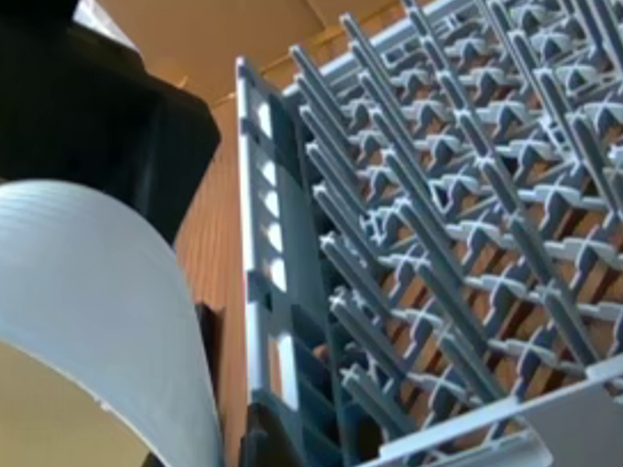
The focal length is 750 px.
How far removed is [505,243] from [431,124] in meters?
0.155

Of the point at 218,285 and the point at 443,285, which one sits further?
the point at 218,285

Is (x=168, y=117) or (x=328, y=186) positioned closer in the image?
(x=168, y=117)

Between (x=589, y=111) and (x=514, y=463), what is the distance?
0.276 meters

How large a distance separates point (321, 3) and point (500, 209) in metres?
0.400

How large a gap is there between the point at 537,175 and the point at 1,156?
424 millimetres

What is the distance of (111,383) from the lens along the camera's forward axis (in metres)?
0.065

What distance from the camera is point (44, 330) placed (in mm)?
66

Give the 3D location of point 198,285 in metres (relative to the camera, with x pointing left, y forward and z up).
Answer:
(0.106, 0.684, -0.047)

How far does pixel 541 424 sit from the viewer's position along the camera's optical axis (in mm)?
332

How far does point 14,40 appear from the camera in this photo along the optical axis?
176mm

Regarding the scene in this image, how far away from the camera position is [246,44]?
849 mm

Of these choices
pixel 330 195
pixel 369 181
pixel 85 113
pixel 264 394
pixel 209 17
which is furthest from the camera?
pixel 209 17

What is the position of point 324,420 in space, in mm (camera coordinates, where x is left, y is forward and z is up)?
(-6, 462, -113)

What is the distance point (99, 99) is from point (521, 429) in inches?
10.09

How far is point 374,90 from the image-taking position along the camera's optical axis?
1.881 ft

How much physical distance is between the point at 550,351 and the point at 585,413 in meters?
0.107

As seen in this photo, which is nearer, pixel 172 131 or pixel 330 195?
pixel 172 131

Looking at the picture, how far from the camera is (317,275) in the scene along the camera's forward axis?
0.546m

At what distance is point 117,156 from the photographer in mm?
201

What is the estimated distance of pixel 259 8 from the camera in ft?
2.683

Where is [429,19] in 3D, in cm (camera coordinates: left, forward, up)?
(-10.7, 70.6, 20.0)

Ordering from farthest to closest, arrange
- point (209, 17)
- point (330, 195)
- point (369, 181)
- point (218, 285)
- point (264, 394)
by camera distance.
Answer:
1. point (209, 17)
2. point (218, 285)
3. point (369, 181)
4. point (330, 195)
5. point (264, 394)
